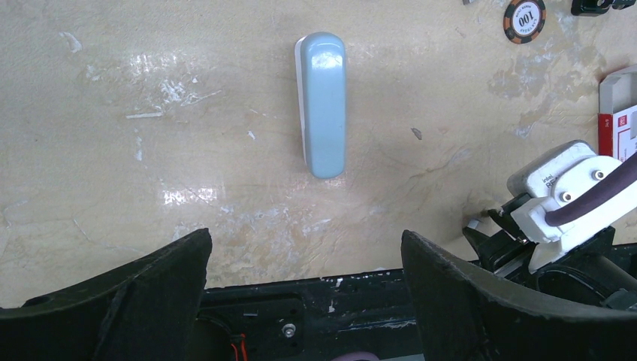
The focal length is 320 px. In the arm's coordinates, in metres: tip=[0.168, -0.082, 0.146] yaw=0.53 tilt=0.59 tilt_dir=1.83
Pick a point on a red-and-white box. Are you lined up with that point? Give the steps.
Red-and-white box: at (617, 86)
Where the gripper would land: (283, 168)
Error right in the picture ~ 0.333 m
Error up in the picture ~ 0.074 m
Picture right, in the arm's axes = (cos(yaw), sin(yaw)) = (cos(0.53), sin(0.53)) = (0.863, 0.506)
Picture up, in the arm's axes = (-sin(yaw), cos(yaw)) = (-0.506, 0.863)
Move = error right * picture right + error up * picture up = 0.333 * (0.863, 0.506) + 0.074 * (-0.506, 0.863) = (0.250, 0.232) m
New position = tip + move = (0.168, -0.082) + (0.250, 0.232) = (0.418, 0.150) m
Length of the move = sqrt(0.250**2 + 0.232**2) = 0.341 m
Lined up (within 0.02 m)? 0.341 >= 0.02, so no
